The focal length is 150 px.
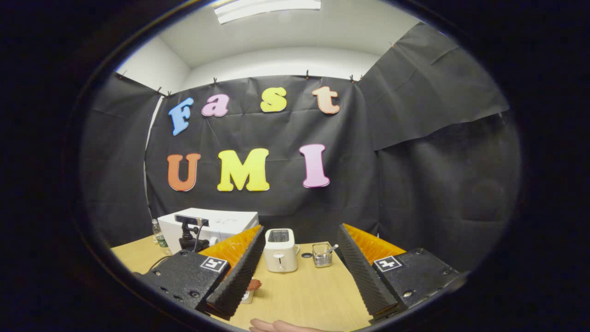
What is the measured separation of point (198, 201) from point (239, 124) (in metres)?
0.687

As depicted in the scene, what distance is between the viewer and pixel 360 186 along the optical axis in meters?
0.879

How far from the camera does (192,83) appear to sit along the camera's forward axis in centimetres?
102.7

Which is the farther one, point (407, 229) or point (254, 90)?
point (254, 90)

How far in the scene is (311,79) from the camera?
40.82 inches

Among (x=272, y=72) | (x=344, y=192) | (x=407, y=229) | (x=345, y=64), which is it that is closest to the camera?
(x=407, y=229)

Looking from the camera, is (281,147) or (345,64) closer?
(281,147)

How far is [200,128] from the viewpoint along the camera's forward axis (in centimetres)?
91.2

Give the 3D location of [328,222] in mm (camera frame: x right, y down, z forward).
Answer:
(211, 390, 883)

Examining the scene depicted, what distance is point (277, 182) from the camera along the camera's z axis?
91.8 centimetres

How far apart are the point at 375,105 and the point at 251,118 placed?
0.881 m

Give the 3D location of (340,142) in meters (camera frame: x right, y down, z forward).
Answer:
(0.294, -0.200, 0.930)

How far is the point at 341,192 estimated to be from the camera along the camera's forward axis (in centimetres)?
90.3

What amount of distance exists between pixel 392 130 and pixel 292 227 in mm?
901

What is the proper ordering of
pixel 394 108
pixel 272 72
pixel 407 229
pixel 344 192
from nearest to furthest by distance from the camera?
pixel 407 229, pixel 394 108, pixel 344 192, pixel 272 72

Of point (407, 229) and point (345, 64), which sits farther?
point (345, 64)

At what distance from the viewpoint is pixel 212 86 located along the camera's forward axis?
96.1cm

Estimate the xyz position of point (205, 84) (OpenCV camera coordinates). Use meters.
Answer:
(-0.898, -0.946, 1.020)

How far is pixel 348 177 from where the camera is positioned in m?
0.907

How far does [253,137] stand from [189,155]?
0.518 m

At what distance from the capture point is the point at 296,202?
902 mm

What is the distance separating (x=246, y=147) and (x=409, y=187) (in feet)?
3.319

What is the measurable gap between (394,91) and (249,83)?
109.0cm
